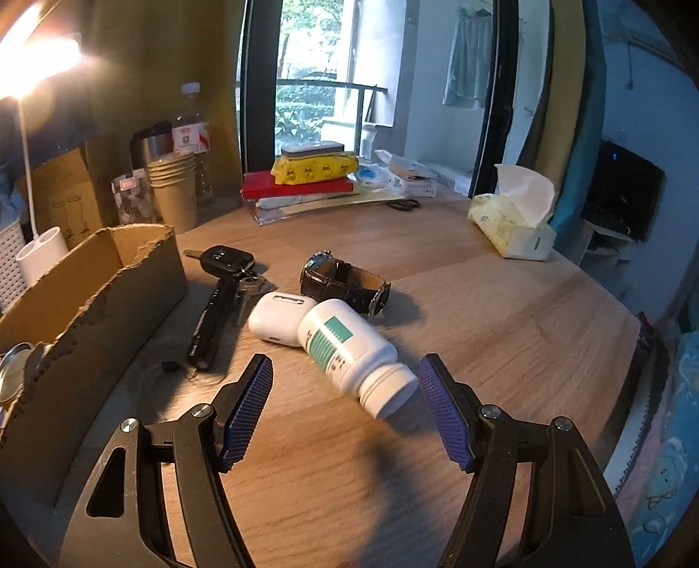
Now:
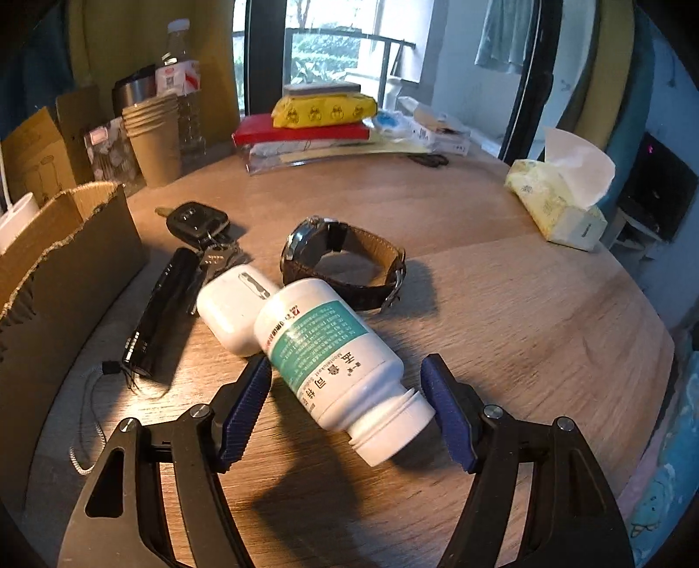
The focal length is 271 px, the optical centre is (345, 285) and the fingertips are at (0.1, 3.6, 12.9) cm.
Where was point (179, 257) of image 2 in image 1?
[224, 284]
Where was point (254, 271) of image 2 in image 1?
[284, 291]
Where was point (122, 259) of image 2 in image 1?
[171, 286]
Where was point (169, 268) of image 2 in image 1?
[216, 292]
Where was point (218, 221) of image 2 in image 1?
[247, 260]
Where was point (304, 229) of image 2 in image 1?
[318, 258]
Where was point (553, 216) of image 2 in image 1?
[506, 237]
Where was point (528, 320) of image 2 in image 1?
[488, 313]
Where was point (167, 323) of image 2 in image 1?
[219, 331]
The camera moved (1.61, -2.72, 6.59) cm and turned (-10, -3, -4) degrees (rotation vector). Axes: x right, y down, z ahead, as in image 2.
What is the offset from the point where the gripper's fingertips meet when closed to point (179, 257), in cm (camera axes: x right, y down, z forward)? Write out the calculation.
Same point in image 1: (224, 284)
Lens distortion: too large to triangulate
Estimated depth ≈ 15.4 cm
Right of the camera ≈ -11.0 cm
Down from the camera ≈ -1.8 cm
Offset = (right, down, depth) − fingertips = (-11.0, -1.8, 15.4) − (0.1, 3.6, 12.9) = (-11.1, -5.4, 2.5) cm
If I closed now, would that point be between the fingertips? no
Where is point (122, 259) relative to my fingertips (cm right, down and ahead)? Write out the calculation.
Same point in image 1: (171, 286)
Lens distortion: too large to triangulate
Estimated depth ≈ 14.3 cm
Right of the camera ≈ -15.9 cm
Down from the camera ≈ -1.8 cm
Offset = (right, down, depth) − fingertips = (-15.9, -1.8, 14.3) − (0.1, 3.6, 12.9) = (-16.0, -5.4, 1.4) cm
If I closed now, would that point be between the fingertips? no
